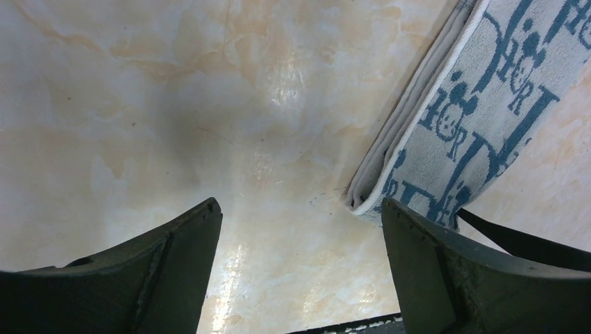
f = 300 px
**Question:** The towel @ (507, 56): left or right of the hand?
**Answer:** right

**Question:** Would the towel @ (507, 56) remain out ahead of the end effector after it moves 4 centimeters forward?
**Answer:** yes

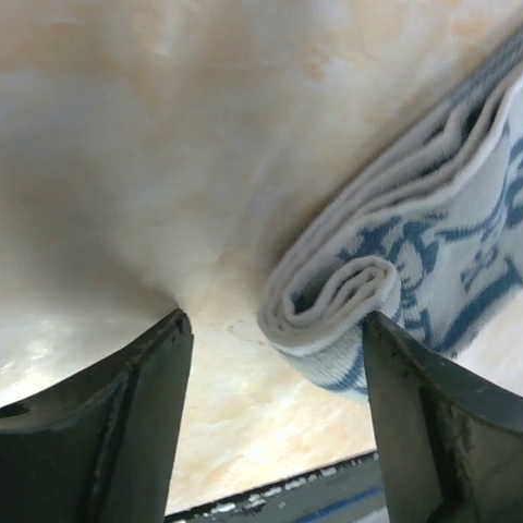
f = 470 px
**Question:** The towel @ (469, 204): left or right of the hand?
**Answer:** right

**Question:** Would the towel @ (469, 204) remain out ahead of the end effector after it moves 2.1 centimeters forward?
**Answer:** yes

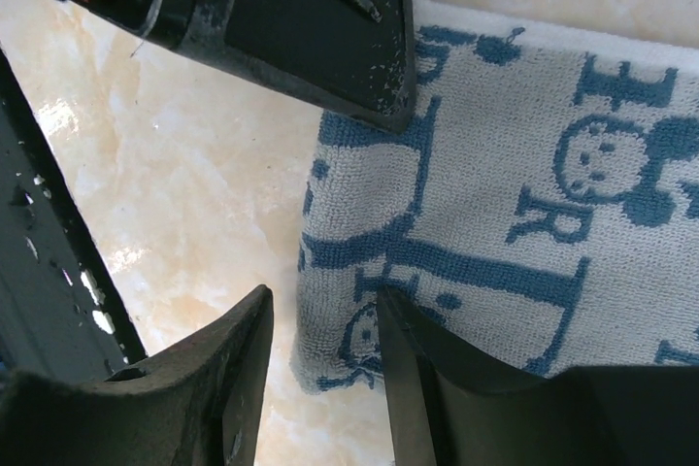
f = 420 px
**Question:** The towel @ (548, 211): left or right of the hand?
**Answer:** right

